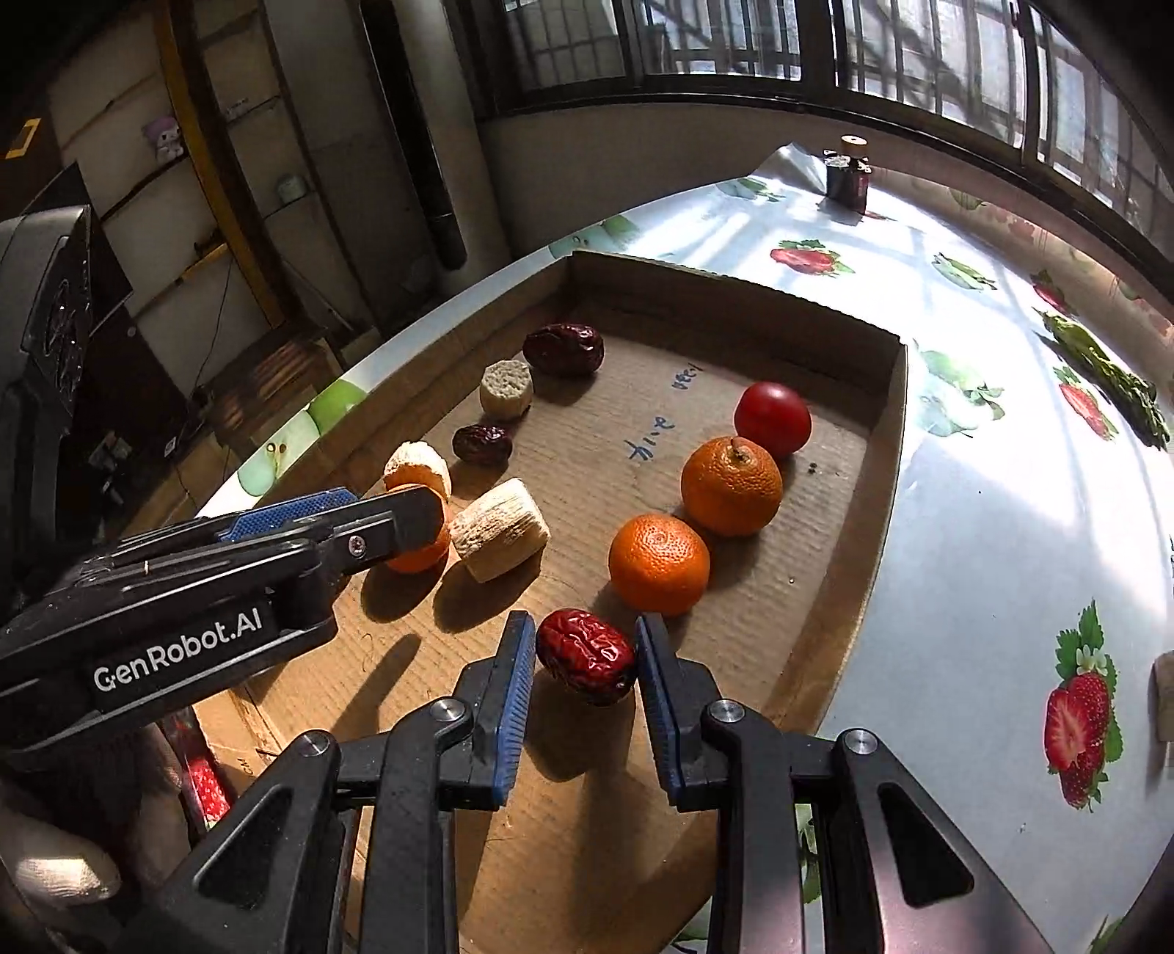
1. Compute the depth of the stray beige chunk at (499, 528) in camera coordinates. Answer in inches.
5.6in
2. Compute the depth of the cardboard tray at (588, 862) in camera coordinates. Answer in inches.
3.9in
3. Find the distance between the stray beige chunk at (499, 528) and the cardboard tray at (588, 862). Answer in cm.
10.8cm
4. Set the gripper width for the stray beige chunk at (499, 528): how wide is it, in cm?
3.0cm
